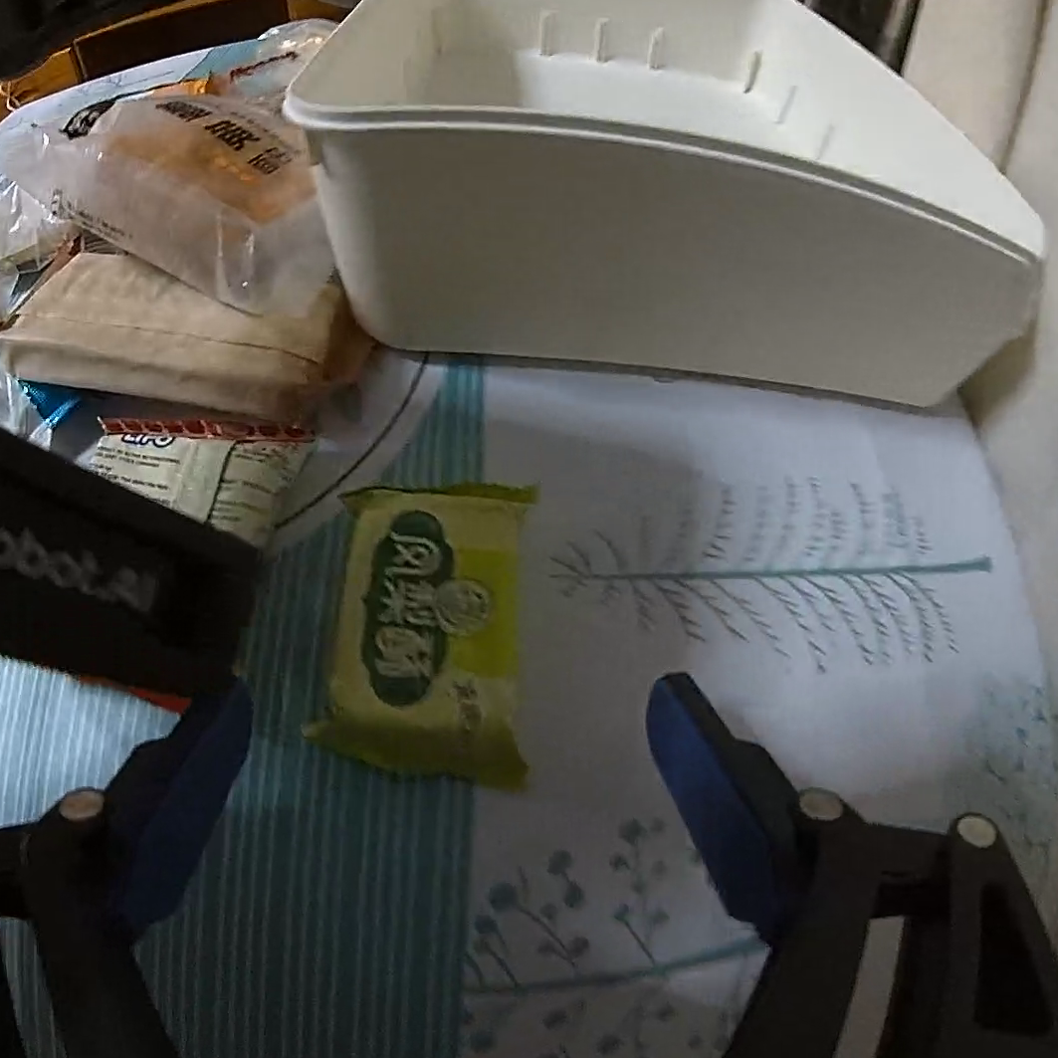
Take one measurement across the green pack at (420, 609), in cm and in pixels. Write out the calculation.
Real size ≈ 6.7 cm
Edges: (415, 774), (424, 489)
Size in pixels = √((424 − 415)² + (774 − 489)²) = 285 px
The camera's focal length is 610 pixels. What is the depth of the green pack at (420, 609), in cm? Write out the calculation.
Distance from the camera = focal length × real size / size in pixels = 610 × 6.7 / 285 = 14.3 cm
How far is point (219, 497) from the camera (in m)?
0.148
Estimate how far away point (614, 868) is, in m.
0.123
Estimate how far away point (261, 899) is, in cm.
12.0
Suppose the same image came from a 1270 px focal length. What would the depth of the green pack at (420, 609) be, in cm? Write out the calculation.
Distance from the camera = focal length × real size / size in pixels = 1270 × 6.7 / 285 = 29.9 cm
